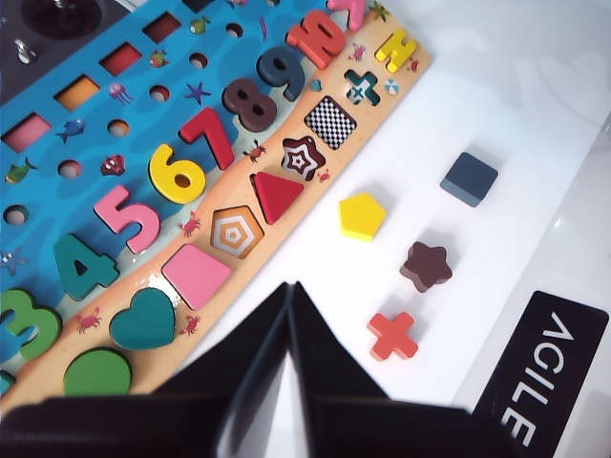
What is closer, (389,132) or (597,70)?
(389,132)

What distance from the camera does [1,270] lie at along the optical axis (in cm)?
24.1

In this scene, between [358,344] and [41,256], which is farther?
[358,344]

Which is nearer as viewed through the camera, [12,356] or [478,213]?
[12,356]

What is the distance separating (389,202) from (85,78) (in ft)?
0.742

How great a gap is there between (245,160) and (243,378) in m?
0.247

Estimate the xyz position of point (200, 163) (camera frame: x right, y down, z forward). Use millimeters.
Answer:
(-76, -45, 292)

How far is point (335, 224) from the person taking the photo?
32.1 cm

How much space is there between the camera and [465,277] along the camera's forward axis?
0.316 meters

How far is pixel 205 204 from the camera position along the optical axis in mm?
288

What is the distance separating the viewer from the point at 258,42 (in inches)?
12.93

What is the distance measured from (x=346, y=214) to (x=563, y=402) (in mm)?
189

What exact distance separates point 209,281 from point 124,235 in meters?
0.058

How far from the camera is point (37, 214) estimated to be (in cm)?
25.3

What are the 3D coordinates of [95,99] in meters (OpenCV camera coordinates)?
(-0.138, -0.083, 0.276)

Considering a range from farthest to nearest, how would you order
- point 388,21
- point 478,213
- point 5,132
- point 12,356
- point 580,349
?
point 388,21 → point 478,213 → point 580,349 → point 5,132 → point 12,356

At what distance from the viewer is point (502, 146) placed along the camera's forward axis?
36.8 cm

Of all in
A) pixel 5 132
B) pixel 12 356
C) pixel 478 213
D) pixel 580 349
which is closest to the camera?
pixel 12 356

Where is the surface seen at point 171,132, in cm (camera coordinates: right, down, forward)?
(-9.4, -6.5, 28.8)

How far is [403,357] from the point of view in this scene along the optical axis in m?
0.286

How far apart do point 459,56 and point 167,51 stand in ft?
0.852

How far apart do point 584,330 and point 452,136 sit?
17.7cm

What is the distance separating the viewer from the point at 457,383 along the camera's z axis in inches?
11.20
